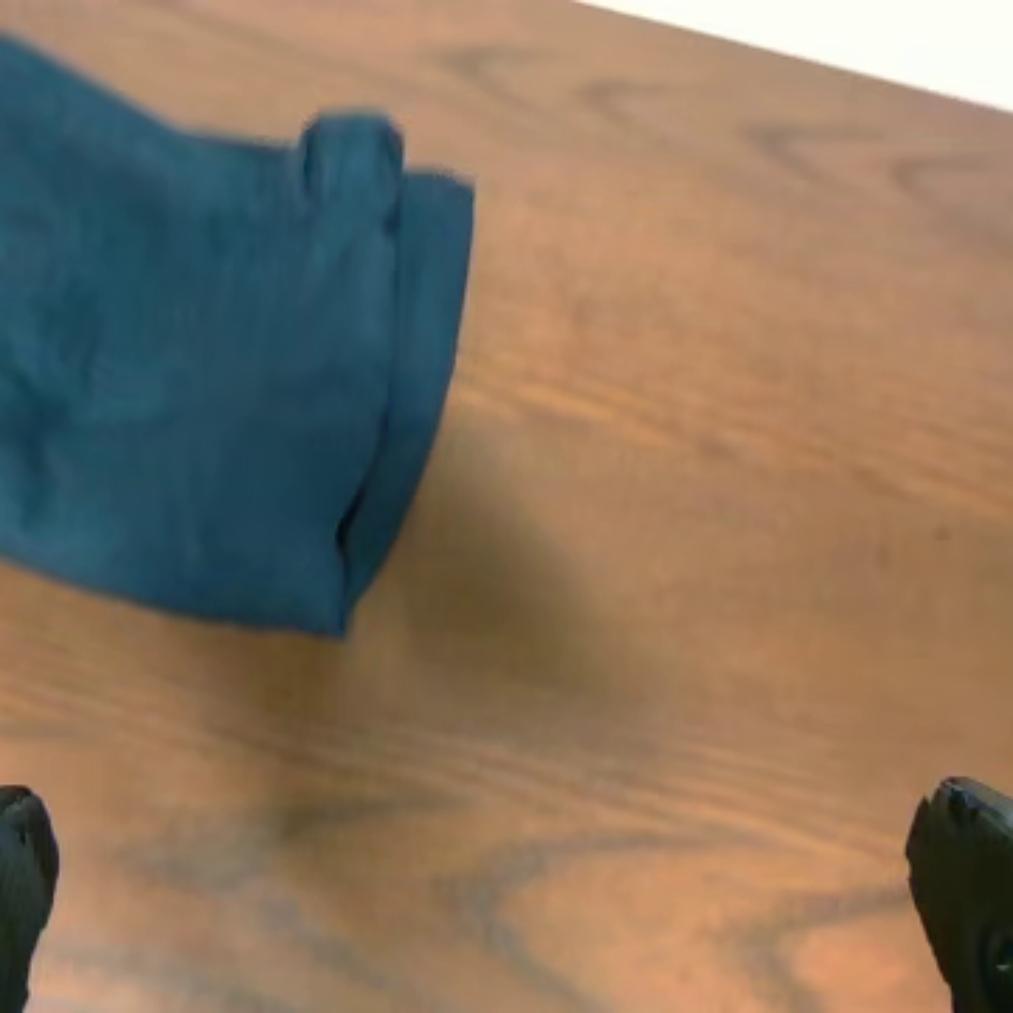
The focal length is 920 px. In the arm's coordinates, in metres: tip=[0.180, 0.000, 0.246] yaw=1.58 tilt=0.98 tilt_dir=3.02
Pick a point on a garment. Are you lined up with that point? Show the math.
Garment: pixel (74, 325)
Where the gripper would land if lowered straight down: (332, 965)
Offset right in the image ≈ -0.131 m
Offset up in the image ≈ 0.239 m
Image right, in the arm's axes = (cos(yaw), sin(yaw)) = (cos(1.58), sin(1.58)) = (-0.009, 1.000)
Image up, in the arm's axes = (-sin(yaw), cos(yaw)) = (-1.000, -0.009)
Move = offset right × image right + offset up × image up = -0.131 × (-0.009, 1.000) + 0.239 × (-1.000, -0.009) = (-0.238, -0.133) m
Target = tip + move = (0.180, 0.000) + (-0.238, -0.133) = (-0.058, -0.133) m
Length of the move = √((-0.238)² + (-0.133)²) = 0.273 m
Lined up (within 0.02 m)? 0.273 ≥ 0.02, so no
